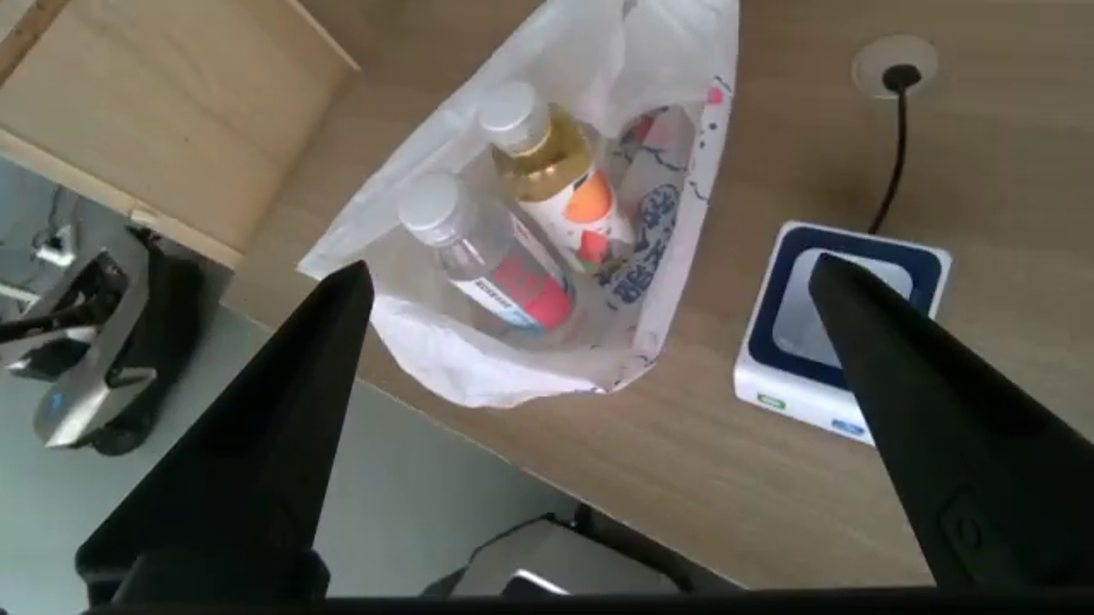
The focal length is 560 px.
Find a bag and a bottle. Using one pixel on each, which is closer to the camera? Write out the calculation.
Bag: at (652, 91), depth ≈ 45.9 cm
Bottle: at (559, 187), depth ≈ 35.4 cm
Depths: 35.4 < 45.9
Closer to the camera: bottle
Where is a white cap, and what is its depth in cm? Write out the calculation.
Location: (515, 118)
Edges: (496, 90), (535, 144)
Span in pixels = √((535 - 496)² + (144 - 90)²) = 67 px
True span ≈ 3.8 cm
Distance from the camera = focal length × true span / span in pixels = 560 × 3.8 / 67 = 31.8 cm
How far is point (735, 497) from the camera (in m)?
0.37
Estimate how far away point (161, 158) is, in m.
0.59
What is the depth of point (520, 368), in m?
0.37
